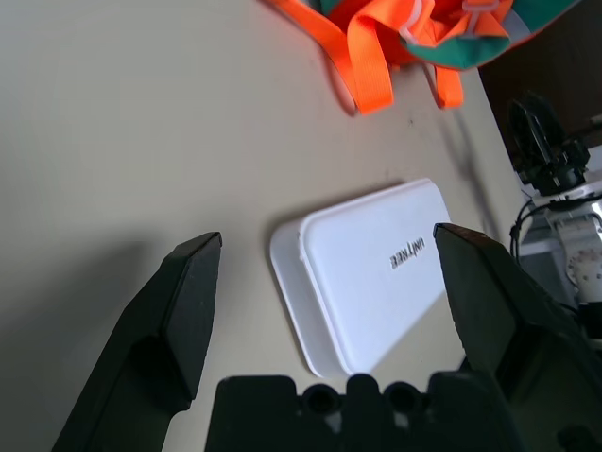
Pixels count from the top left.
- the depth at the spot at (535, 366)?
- 7.1 centimeters
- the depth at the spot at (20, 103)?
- 12.2 centimeters
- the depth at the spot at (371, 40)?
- 28.3 centimeters
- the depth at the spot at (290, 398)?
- 6.0 centimeters
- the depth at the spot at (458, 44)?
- 32.6 centimeters
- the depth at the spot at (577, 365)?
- 6.1 centimeters
